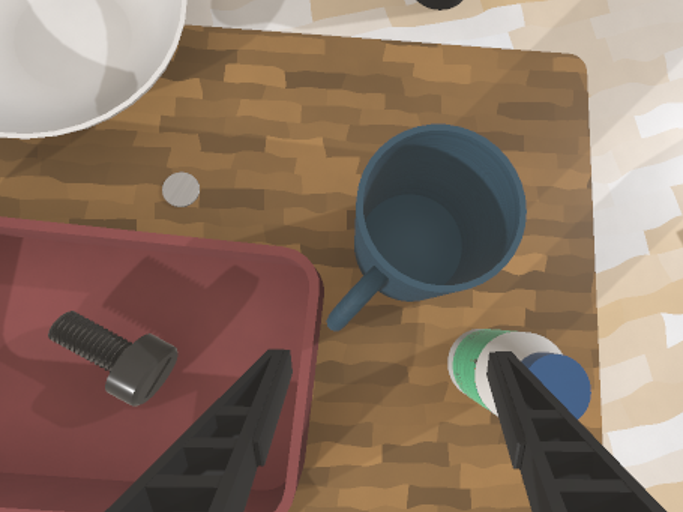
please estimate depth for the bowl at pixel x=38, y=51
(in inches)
12.7
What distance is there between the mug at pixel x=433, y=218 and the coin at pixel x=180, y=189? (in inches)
6.7
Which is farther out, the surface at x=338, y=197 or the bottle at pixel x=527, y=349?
surface at x=338, y=197
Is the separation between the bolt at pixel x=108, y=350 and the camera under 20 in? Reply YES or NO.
YES
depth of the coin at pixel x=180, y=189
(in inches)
12.2
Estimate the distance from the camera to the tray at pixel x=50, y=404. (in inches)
11.5
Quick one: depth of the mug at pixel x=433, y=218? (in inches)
11.9
